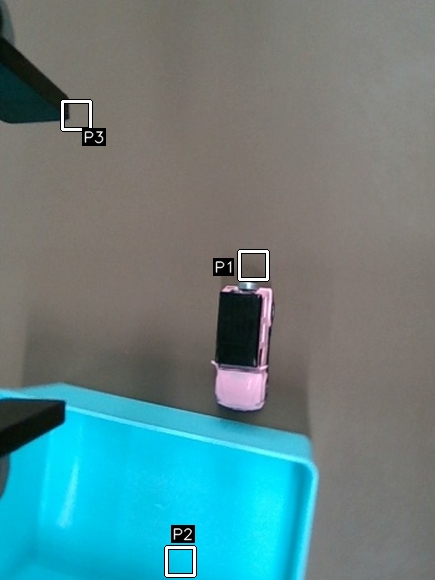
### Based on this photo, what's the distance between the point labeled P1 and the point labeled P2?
13.2 inches

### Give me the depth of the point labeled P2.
20.3 inches

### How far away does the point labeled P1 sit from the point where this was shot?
20.0 inches

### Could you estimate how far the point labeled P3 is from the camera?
22.1 inches

